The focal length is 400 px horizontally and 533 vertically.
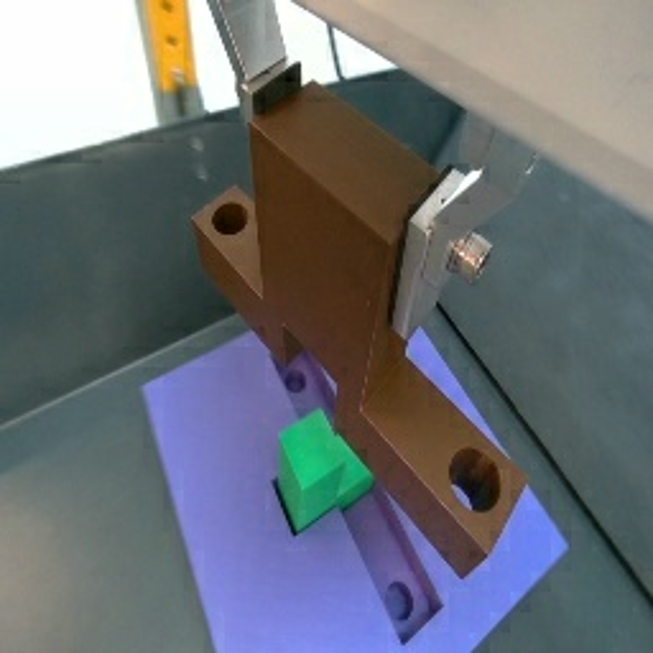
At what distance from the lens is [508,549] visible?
0.272 meters

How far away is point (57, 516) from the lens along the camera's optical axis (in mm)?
304

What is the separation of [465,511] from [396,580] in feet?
0.503

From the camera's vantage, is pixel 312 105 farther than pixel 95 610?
No

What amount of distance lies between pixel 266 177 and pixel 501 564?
0.819 ft

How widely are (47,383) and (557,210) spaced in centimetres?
48.2

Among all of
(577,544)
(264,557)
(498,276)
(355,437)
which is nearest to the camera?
(355,437)

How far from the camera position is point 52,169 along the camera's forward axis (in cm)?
27.4

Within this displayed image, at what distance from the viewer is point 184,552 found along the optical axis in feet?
0.988

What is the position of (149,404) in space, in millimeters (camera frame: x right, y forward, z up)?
(-128, 298, -44)

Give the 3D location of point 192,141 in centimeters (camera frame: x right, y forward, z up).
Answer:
(-10.5, 32.8, 11.5)

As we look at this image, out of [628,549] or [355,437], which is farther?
[628,549]

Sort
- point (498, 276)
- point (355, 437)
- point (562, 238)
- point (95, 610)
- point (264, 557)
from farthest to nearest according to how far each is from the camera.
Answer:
point (498, 276) > point (562, 238) > point (95, 610) > point (264, 557) > point (355, 437)

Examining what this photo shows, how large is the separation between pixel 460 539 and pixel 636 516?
0.278 meters

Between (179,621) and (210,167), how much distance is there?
0.880 feet

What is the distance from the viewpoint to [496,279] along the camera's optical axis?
40.9cm

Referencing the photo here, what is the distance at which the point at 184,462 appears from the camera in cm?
28.0

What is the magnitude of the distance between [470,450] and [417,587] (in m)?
0.152

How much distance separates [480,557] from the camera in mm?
141

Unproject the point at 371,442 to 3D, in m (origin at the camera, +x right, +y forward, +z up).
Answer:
(0.022, 0.166, -0.036)

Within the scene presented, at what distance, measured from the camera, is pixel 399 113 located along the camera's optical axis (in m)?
0.416

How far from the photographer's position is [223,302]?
403 millimetres

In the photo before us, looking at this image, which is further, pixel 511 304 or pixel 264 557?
pixel 511 304
